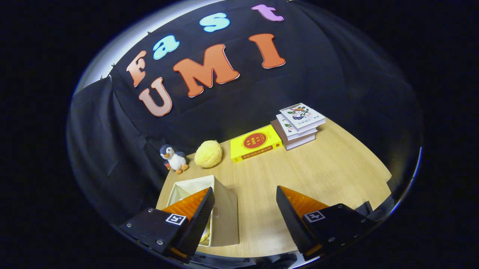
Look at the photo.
Question: Point to the small penguin plush, then give the depth in centimetres.
Answer: (x=174, y=158), 66 cm

